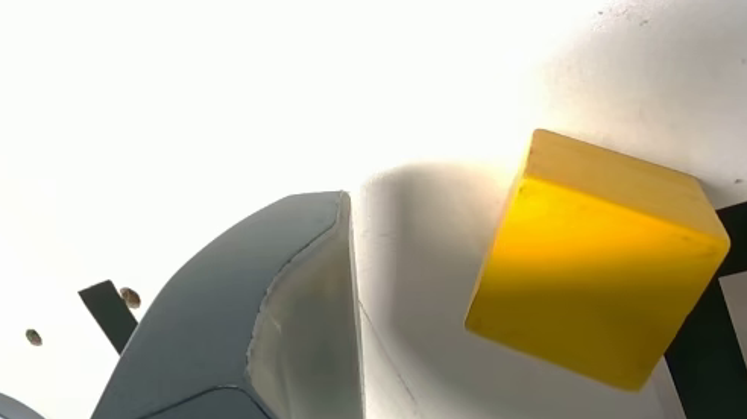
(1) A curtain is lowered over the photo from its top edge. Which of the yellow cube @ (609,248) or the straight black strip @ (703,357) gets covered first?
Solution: the yellow cube
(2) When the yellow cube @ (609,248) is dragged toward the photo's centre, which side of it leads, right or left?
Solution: left
